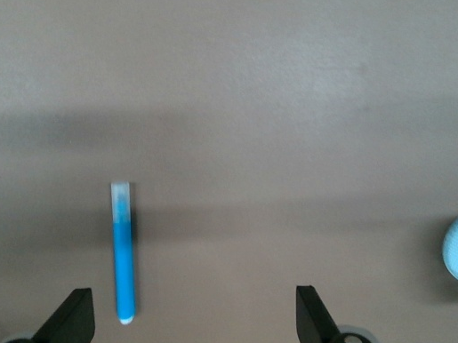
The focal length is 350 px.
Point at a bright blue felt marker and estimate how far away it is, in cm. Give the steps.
Location: (120, 188)
Opposite edges: (119, 182), (126, 323)
Apparent span = √((126 - 119)² + (323 - 182)²) = 141 px
Physical span ≈ 13.2 cm
Depth = focal length × physical span / apparent span = 350 × 13.2 / 141 = 32.8 cm
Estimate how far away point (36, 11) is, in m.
0.276
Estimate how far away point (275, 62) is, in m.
0.292
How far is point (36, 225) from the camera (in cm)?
30.9
